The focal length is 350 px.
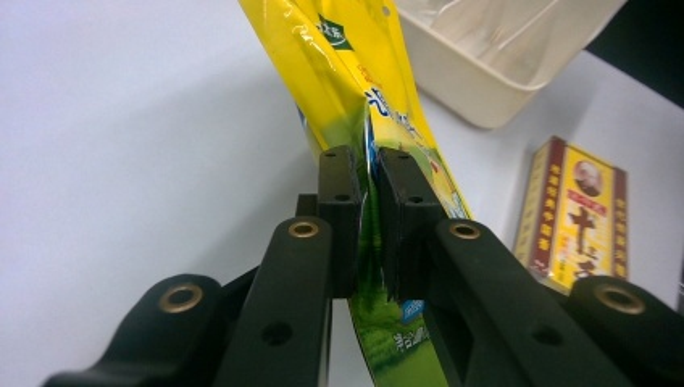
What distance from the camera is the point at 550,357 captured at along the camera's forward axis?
45 millimetres

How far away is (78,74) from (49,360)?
0.171m

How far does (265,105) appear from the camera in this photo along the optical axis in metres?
0.242

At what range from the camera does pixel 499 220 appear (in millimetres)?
233

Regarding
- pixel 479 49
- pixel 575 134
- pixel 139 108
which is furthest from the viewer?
pixel 479 49

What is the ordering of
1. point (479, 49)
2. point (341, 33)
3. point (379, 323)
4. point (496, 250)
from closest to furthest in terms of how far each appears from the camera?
point (496, 250) → point (379, 323) → point (341, 33) → point (479, 49)

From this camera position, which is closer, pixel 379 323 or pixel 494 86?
pixel 379 323

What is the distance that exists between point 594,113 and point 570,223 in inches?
6.89

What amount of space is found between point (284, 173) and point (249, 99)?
6.6 centimetres

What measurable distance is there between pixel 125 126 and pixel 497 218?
0.798 feet

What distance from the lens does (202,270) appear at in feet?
0.569

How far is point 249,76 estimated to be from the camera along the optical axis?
0.831ft

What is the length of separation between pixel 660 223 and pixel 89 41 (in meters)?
0.439

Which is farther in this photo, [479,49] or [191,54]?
[479,49]

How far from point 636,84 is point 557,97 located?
12.4 centimetres

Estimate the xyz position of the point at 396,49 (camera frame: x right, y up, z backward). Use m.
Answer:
(0.029, 0.075, -0.181)

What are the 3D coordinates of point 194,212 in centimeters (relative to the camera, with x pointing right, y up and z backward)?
(-7.9, -1.0, -18.9)

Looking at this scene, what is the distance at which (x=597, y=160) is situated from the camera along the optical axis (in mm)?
251

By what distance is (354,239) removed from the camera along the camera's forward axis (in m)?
0.084

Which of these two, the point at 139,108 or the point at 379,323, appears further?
the point at 139,108

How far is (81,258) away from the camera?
164 mm

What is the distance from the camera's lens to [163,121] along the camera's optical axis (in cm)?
21.6

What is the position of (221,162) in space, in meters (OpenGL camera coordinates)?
(-0.071, 0.018, -0.210)
